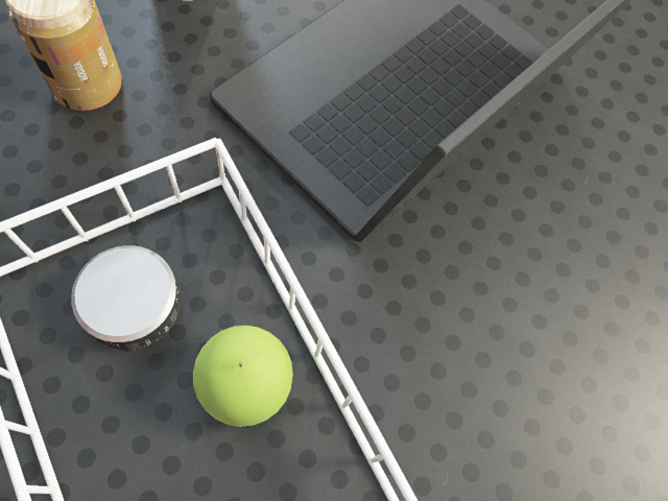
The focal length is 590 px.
Which one's nearer, the can at column 125, row 297 or the laptop at column 388, row 97?
A. the laptop B. the can

B

Which one's nearer, point column 381, row 468 or point column 313, row 175?
A. point column 381, row 468 B. point column 313, row 175

A

Which one's nearer, point column 251, row 172 or point column 54, row 473?
A. point column 251, row 172 B. point column 54, row 473

B

